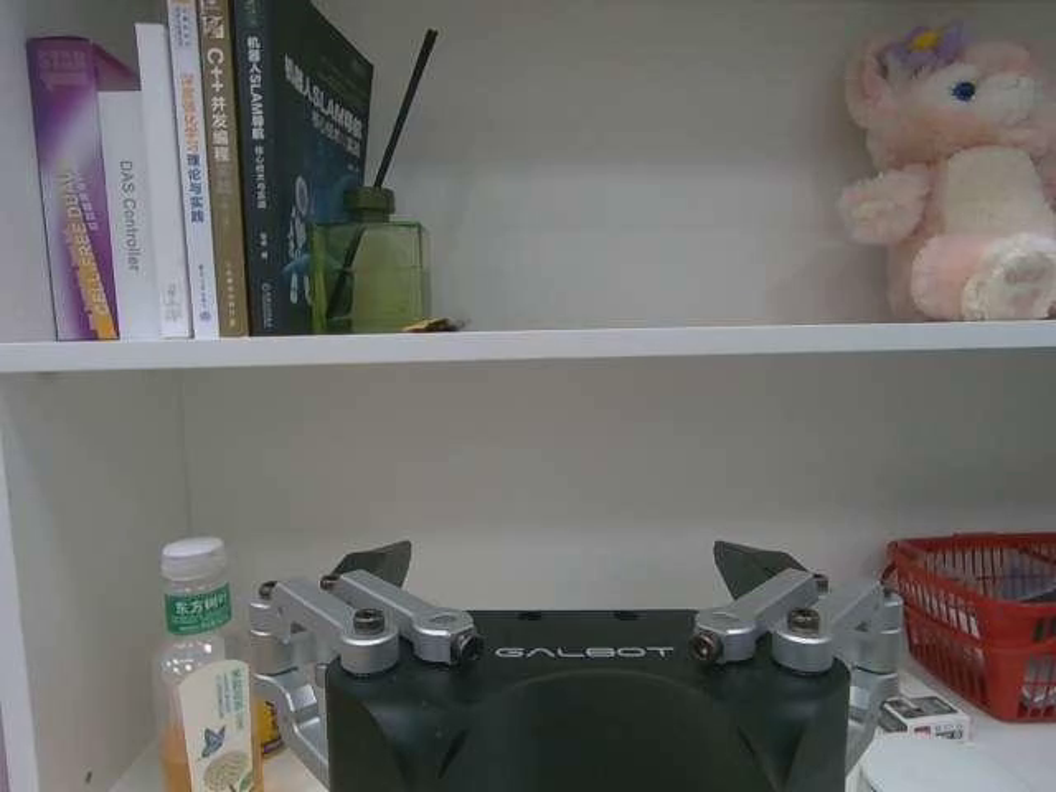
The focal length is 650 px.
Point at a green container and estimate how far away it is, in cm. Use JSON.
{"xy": [368, 259], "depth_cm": 51.7}
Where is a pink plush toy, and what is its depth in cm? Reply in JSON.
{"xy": [954, 114], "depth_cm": 55.2}
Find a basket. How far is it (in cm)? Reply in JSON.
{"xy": [980, 631], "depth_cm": 55.7}
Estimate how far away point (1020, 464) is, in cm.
71.1
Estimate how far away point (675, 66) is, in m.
0.637
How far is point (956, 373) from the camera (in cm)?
69.4
